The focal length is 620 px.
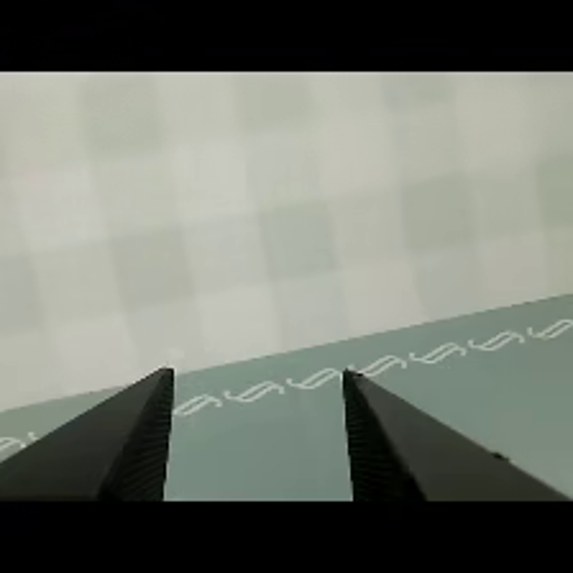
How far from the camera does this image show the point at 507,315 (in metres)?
0.35

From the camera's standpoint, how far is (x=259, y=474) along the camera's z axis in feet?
1.11

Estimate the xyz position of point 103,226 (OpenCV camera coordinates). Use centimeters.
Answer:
(-8.4, -3.7, 31.8)

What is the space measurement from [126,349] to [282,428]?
0.10 meters

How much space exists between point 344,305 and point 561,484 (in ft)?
0.56

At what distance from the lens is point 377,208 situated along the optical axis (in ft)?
1.10

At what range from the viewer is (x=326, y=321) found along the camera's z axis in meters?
0.34

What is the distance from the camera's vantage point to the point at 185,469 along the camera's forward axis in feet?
1.09

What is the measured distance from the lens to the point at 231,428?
1.095 ft

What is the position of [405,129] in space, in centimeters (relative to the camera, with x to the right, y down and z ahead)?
(7.5, -9.1, 33.3)

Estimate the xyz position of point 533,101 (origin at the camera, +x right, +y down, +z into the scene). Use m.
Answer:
(0.148, -0.109, 0.342)

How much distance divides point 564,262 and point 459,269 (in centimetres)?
6.3

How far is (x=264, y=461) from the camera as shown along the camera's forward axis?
0.34m

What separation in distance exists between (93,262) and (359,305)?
0.14 metres

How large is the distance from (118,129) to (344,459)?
215mm

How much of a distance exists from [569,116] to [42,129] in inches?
11.24

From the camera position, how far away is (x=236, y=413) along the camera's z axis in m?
0.33

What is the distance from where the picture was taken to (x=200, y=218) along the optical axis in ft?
1.06
